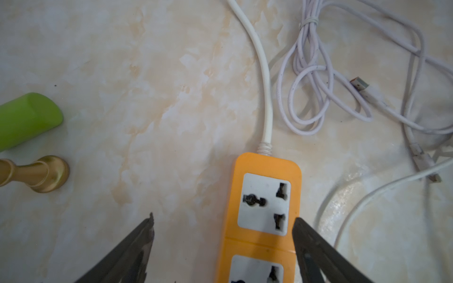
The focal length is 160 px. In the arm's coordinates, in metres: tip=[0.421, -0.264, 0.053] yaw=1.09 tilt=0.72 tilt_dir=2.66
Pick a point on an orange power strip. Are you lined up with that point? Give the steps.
Orange power strip: pixel (262, 215)
Spot straight below the gripper: (224, 224)
Offset right in the picture ≈ 0.025 m
Offset up in the picture ≈ 0.005 m
Picture right, in the arm's axes = (cos(yaw), sin(yaw)) = (cos(1.09), sin(1.09)) = (0.462, 0.887)
Picture up, in the arm's axes = (-sin(yaw), cos(yaw)) = (-0.887, 0.462)
Move = offset right * picture right + offset up * picture up = 0.025 * (0.462, 0.887) + 0.005 * (-0.887, 0.462) = (0.007, 0.024) m
Goal = tip + move = (0.421, -0.264) + (0.007, 0.024) = (0.428, -0.240) m
Length of the move = sqrt(0.007^2 + 0.024^2) = 0.025 m
Lined up (within 0.02 m)? 0.025 >= 0.02, so no
